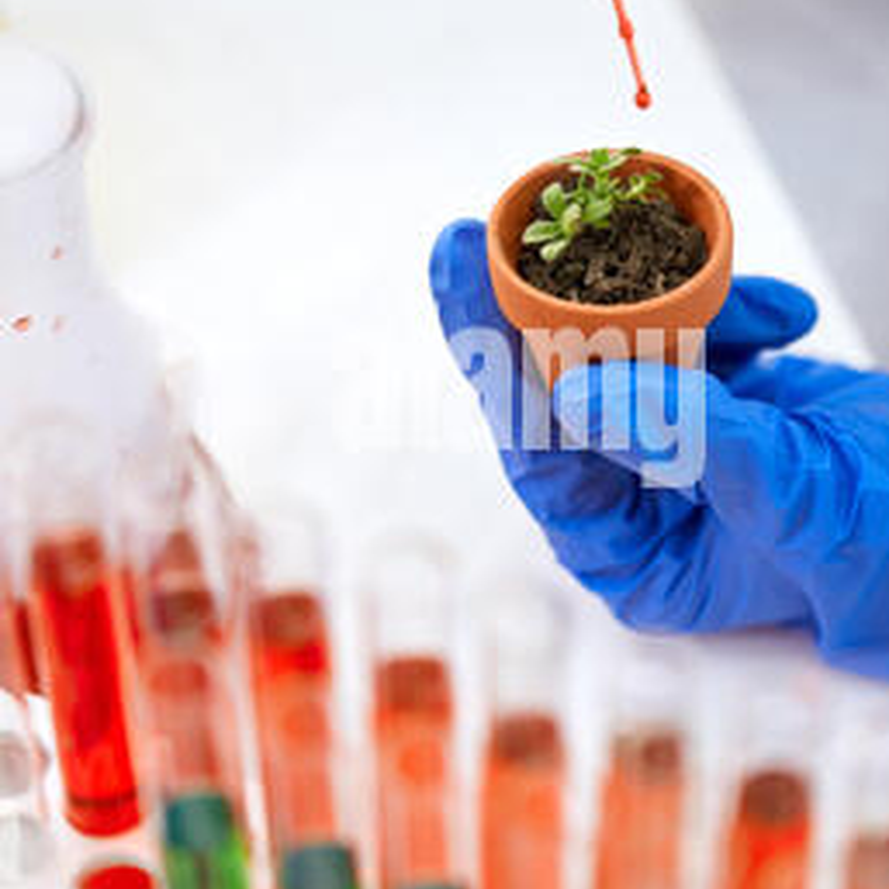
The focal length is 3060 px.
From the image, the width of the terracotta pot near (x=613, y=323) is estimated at 5.7 cm.
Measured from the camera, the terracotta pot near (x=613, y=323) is 74.2 cm away.
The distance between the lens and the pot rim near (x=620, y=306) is 74.1 cm.
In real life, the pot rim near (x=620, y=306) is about 6.0 cm long.
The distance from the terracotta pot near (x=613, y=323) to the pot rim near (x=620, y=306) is 0.5 cm.
